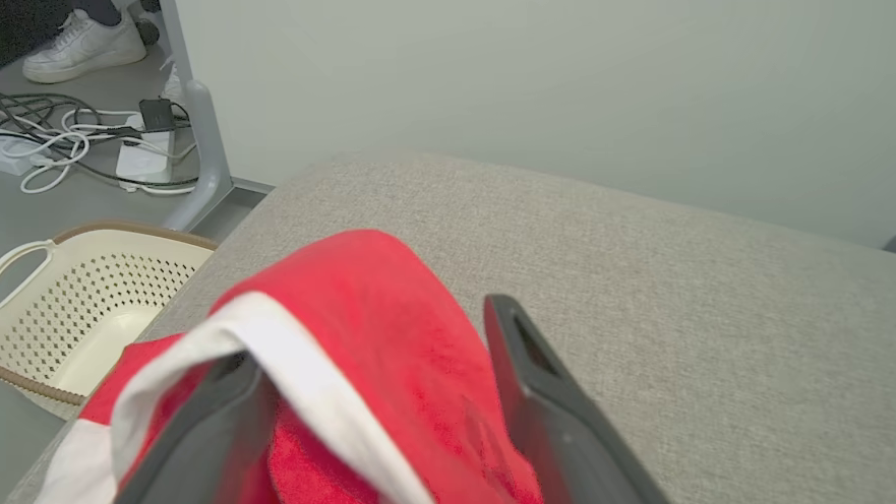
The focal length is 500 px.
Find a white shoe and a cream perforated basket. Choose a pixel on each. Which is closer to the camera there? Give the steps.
White shoe: at (92, 47), depth: about 123.6 cm
Cream perforated basket: at (46, 336), depth: about 60.1 cm
Compare the depths: 60.1 < 123.6
Closer: cream perforated basket
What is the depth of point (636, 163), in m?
0.600
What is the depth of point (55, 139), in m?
0.972
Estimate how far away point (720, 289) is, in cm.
28.4
